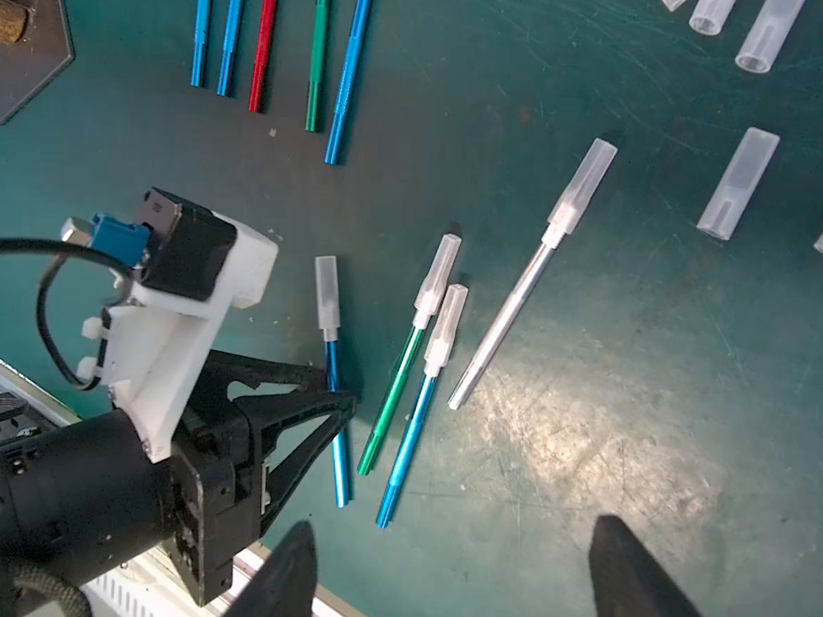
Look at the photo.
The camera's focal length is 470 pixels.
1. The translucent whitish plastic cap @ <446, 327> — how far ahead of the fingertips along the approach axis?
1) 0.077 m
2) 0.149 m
2) 0.149 m
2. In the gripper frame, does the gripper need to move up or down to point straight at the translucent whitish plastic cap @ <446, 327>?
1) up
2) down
2) down
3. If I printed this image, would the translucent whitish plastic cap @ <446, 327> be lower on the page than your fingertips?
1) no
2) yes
1) no
